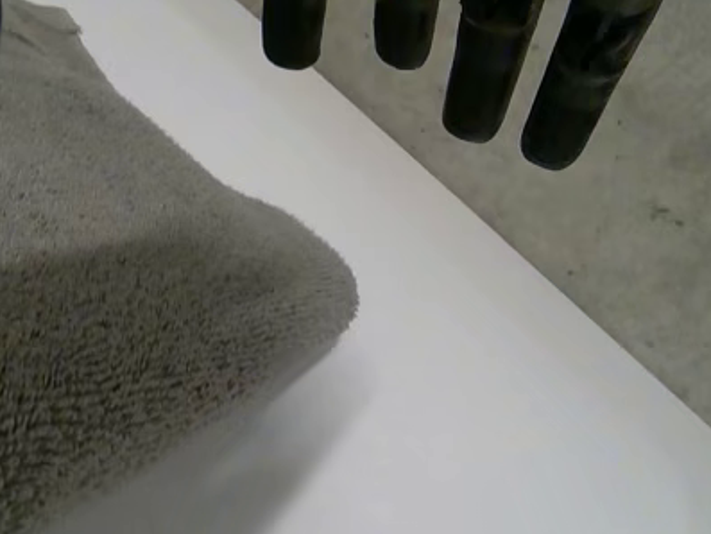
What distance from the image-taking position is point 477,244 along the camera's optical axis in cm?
61.0

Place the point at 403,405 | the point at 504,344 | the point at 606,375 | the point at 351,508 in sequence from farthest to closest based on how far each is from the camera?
the point at 606,375 > the point at 504,344 > the point at 403,405 > the point at 351,508

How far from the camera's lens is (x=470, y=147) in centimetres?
68.1

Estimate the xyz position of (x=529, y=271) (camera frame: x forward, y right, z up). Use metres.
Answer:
(0.660, 0.154, -0.005)

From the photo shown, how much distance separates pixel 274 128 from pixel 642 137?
33.0 centimetres

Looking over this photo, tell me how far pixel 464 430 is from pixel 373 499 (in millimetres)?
95

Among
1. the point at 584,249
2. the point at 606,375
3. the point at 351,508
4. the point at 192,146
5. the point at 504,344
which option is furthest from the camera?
the point at 584,249

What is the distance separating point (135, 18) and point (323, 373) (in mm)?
315

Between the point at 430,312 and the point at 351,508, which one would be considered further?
the point at 430,312

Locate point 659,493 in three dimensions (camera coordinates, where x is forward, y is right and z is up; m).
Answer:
(0.449, 0.186, -0.140)

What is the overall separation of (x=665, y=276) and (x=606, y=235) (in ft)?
0.20

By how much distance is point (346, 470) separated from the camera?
0.25 m

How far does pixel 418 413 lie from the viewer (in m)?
0.32

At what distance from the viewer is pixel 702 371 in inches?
26.23

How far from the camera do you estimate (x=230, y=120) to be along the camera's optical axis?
17.68 inches

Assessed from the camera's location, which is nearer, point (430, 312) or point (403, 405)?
point (403, 405)

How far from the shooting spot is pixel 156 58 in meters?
0.45

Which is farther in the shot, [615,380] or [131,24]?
[615,380]

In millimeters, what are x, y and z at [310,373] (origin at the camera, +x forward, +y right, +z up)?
(285, -18, -43)

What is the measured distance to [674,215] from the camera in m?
0.64

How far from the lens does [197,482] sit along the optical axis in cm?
20.3

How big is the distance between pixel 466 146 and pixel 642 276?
195 millimetres

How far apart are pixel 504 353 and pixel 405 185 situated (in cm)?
20.3
